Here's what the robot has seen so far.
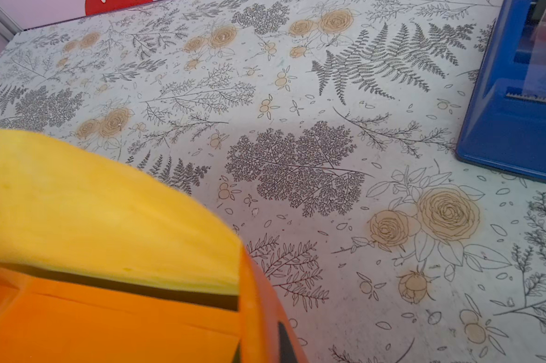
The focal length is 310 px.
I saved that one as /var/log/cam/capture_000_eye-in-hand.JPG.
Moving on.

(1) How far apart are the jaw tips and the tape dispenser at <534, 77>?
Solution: about 0.207m
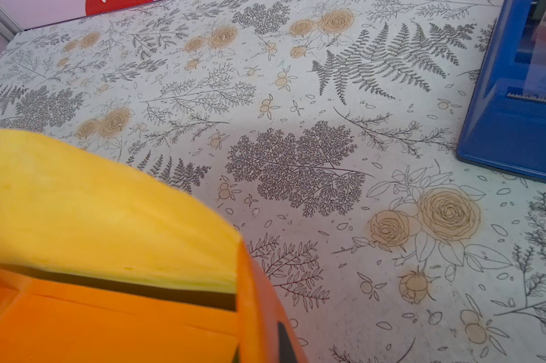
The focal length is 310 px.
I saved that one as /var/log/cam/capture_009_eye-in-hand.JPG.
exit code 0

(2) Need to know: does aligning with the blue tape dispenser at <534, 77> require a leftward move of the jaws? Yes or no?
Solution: no
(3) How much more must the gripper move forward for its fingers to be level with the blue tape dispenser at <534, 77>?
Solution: about 0.122m
